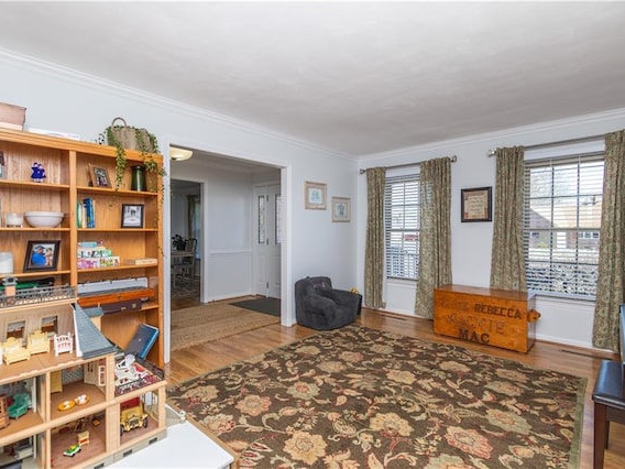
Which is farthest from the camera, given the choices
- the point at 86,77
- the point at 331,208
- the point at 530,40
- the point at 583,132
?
the point at 331,208

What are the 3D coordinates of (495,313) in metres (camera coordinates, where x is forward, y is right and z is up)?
(3.82, 2.07, -0.89)

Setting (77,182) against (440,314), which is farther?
(440,314)

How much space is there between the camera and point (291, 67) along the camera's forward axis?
2589mm

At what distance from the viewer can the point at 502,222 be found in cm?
432

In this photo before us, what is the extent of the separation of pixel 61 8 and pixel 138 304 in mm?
2107

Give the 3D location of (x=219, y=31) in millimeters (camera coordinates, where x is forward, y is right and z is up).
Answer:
(2112, -596, 1297)

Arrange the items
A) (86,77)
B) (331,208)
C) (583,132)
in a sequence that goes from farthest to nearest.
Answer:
(331,208), (583,132), (86,77)

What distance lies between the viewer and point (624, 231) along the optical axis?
358 centimetres

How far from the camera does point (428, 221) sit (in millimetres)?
4996

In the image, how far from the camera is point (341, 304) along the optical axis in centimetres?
477

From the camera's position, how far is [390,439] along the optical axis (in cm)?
213

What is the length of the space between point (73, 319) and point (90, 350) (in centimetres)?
21

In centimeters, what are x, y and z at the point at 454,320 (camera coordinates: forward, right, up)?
(411, 174, -106)

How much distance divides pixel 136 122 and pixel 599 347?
17.5ft

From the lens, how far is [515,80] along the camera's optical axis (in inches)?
114

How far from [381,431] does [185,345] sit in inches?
97.2

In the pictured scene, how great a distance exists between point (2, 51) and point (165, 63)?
110 cm

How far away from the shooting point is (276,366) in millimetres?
3230

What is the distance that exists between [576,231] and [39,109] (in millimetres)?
5454

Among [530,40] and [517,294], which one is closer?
[530,40]

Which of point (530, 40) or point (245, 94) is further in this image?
point (245, 94)

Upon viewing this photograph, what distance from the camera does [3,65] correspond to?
92.8 inches
